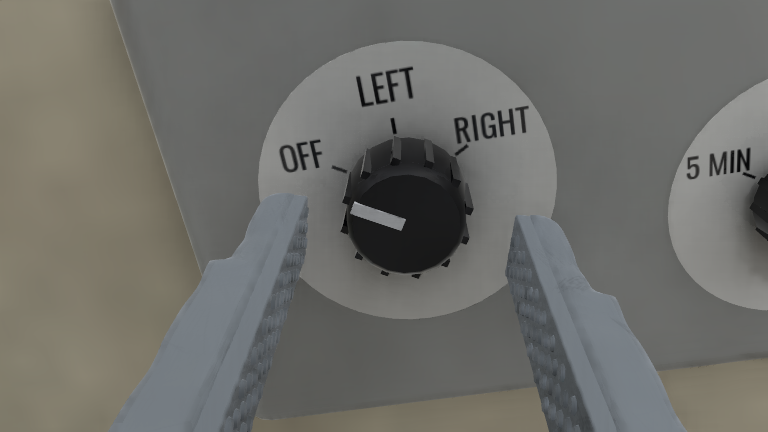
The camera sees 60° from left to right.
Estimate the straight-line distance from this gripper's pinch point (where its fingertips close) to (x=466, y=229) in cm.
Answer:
1.8

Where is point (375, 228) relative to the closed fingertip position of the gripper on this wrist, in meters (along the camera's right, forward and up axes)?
(-0.008, 0.001, 0.002)

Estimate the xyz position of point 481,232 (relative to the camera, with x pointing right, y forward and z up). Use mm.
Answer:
(28, 193, -5)

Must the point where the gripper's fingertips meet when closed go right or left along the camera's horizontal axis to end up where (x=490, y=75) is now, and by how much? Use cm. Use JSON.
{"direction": "right", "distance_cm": 2.2}

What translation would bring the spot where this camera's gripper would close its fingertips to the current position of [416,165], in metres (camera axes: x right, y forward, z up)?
(0.002, -0.003, 0.017)

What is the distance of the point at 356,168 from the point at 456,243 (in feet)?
0.113

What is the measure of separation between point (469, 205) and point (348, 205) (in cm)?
3.1

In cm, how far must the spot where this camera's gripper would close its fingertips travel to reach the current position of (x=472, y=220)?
3.1

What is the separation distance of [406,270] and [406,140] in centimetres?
3.5

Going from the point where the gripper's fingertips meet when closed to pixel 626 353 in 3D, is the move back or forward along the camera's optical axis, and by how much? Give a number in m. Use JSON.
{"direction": "back", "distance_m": 0.057}

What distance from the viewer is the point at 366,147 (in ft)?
0.603

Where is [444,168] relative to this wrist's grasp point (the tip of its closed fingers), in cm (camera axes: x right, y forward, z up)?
(0.9, 0.2, 1.7)

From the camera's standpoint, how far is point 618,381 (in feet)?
0.339

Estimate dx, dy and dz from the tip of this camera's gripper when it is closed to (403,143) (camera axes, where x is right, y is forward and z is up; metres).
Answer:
(-0.001, 0.009, 0.024)

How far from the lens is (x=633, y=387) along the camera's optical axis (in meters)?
0.103

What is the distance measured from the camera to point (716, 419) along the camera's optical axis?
0.306 meters

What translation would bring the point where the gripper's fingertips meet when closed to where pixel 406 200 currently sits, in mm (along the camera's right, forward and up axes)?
(-1, -2, 9)

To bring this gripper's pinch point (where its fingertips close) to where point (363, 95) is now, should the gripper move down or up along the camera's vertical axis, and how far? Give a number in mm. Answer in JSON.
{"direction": "up", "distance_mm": 37}

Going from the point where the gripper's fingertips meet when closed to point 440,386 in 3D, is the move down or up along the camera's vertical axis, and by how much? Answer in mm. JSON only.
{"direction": "down", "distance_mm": 51}

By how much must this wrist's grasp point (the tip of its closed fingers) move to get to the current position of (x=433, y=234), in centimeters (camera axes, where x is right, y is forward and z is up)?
(0.6, 0.1, 0.0)
